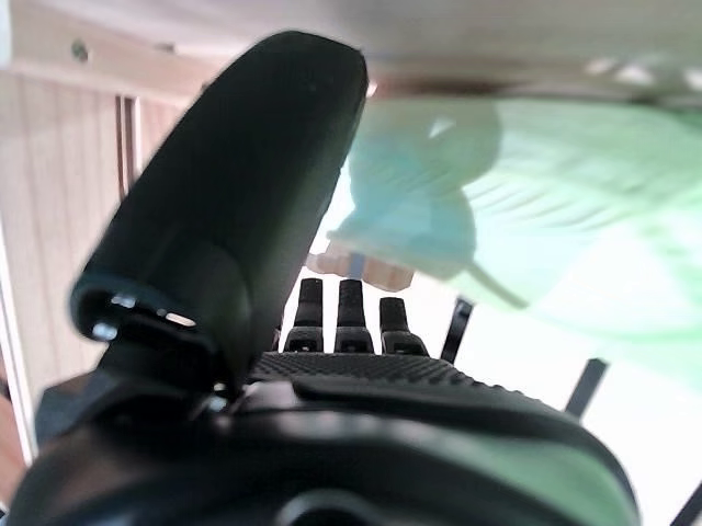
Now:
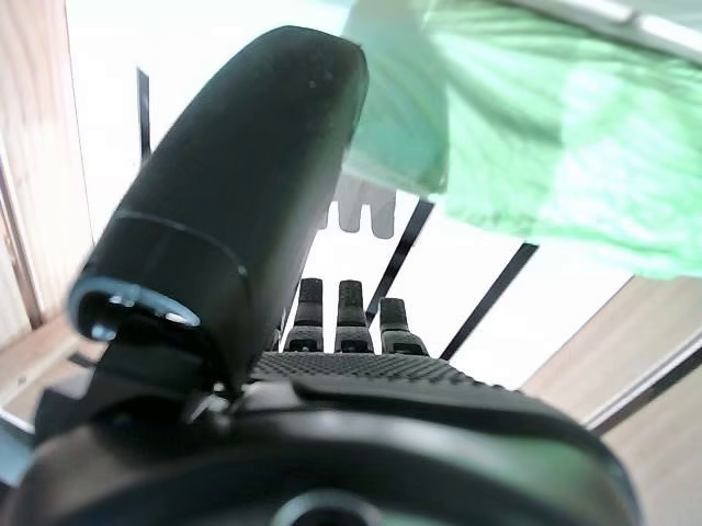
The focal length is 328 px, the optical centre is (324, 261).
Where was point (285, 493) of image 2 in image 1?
on the gripper
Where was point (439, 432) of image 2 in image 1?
on the gripper
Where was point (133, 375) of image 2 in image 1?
on the gripper
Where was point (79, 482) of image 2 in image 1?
on the gripper
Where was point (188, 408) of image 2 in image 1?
on the gripper
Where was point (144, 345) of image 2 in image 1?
on the gripper
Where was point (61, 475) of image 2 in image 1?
on the gripper
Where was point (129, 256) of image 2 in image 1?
on the gripper
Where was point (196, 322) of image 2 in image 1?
on the gripper
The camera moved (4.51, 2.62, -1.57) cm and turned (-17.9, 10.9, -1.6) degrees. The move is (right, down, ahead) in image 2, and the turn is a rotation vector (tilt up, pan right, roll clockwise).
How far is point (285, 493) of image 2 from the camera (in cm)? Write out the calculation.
Same point in image 1: it moves with the camera, so can't triangulate
Depth by eye ≈ 4.5 cm
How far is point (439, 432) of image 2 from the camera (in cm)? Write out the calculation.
Same point in image 1: it moves with the camera, so can't triangulate
Depth by eye ≈ 5.2 cm
